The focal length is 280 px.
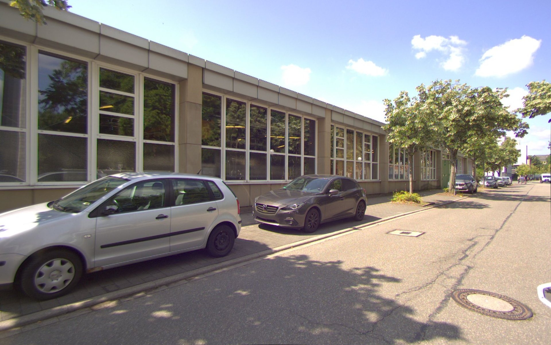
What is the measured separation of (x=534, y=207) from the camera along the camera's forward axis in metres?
12.8

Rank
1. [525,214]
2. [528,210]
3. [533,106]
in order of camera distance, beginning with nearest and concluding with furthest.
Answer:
[525,214] → [528,210] → [533,106]

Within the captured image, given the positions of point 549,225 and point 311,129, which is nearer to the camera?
point 549,225

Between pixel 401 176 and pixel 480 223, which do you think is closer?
pixel 480 223

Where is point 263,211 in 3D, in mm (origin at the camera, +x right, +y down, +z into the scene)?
(-378, 905, 7273)

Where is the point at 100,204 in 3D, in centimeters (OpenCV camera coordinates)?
(-233, 38, 373)

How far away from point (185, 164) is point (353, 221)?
18.0ft

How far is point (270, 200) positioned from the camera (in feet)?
23.7

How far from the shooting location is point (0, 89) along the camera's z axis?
16654 millimetres

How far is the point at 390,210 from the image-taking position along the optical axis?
11518mm

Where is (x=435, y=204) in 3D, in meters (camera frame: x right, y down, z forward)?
(8.22, 1.49, 14.71)

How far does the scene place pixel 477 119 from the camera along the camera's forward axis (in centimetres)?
1908

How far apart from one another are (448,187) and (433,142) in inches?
352

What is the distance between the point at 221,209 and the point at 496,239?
248 inches

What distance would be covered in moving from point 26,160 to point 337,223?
7.93 metres

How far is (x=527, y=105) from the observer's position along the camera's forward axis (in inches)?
725

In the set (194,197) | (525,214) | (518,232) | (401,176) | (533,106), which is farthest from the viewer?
(401,176)

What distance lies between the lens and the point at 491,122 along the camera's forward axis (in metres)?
18.6

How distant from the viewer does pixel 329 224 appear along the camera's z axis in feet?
27.0

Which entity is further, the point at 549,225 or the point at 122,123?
the point at 122,123

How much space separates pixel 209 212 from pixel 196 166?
4.34 meters

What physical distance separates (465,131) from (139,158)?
18812 millimetres

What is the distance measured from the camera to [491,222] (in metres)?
8.80
